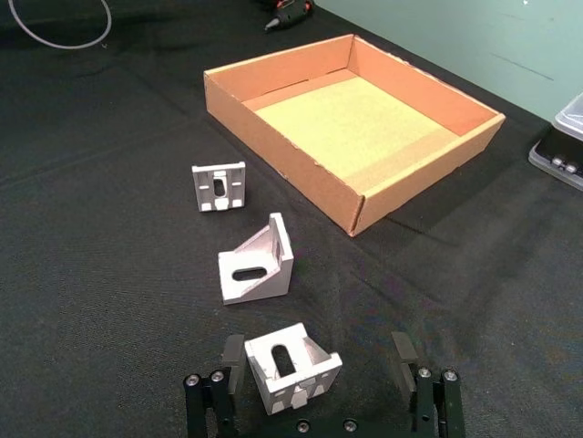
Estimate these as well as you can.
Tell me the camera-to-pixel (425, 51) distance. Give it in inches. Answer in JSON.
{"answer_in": 30.4}
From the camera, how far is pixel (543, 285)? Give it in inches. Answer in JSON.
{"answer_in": 10.1}
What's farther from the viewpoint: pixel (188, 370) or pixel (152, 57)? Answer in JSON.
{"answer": "pixel (152, 57)"}
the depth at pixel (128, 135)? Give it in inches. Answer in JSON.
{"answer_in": 12.5}
